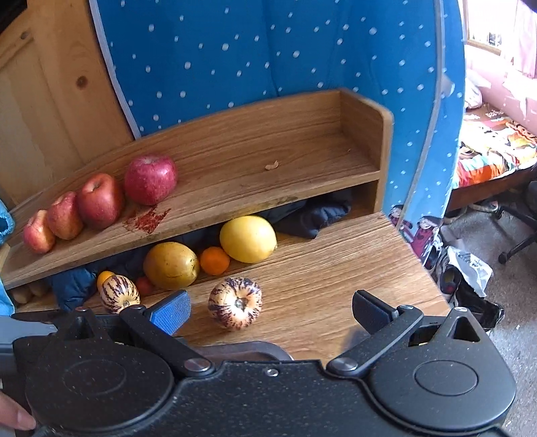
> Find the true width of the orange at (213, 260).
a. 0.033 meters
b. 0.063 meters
a
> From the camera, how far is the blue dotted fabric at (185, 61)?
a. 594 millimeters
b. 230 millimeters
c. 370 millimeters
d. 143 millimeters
b
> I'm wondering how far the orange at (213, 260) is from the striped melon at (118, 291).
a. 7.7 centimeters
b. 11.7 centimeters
b
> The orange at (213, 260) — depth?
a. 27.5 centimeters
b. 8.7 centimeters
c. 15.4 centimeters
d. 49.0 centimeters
a
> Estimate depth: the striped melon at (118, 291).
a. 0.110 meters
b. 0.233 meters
b
